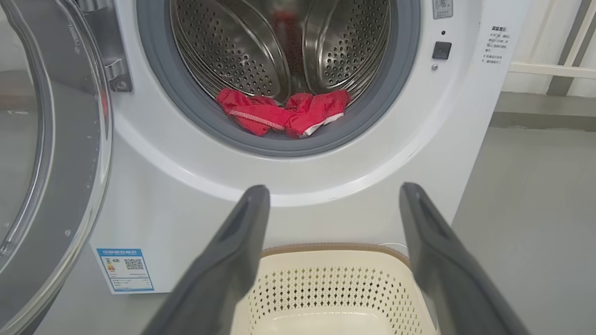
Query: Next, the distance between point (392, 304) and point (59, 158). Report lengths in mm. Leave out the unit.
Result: 528
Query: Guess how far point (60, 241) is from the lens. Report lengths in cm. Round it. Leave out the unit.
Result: 29
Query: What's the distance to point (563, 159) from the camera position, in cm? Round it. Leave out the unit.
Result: 116
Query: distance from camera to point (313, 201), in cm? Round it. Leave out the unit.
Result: 53
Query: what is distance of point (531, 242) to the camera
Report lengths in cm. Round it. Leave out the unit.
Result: 79
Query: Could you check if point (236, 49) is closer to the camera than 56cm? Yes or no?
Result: no
